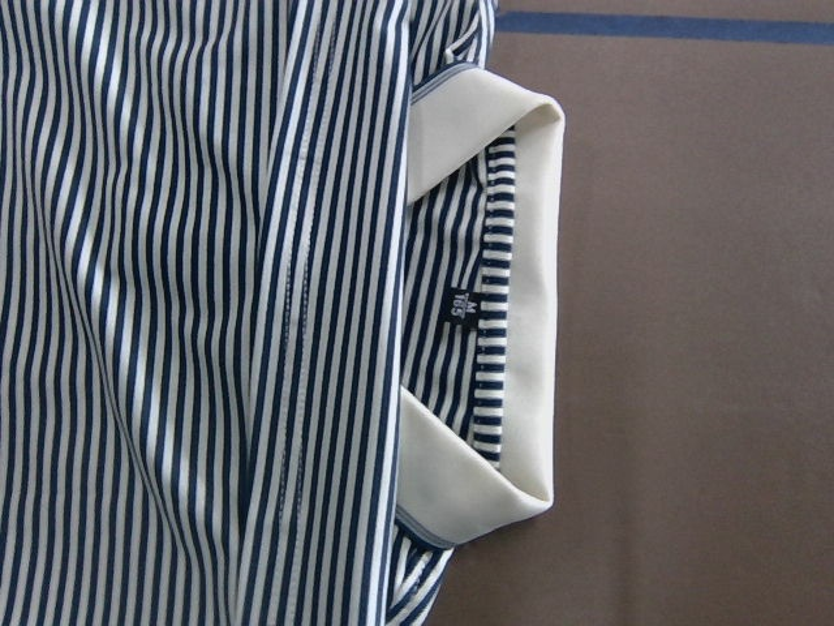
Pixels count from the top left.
In reality, the small dark label is 1.4 cm wide.
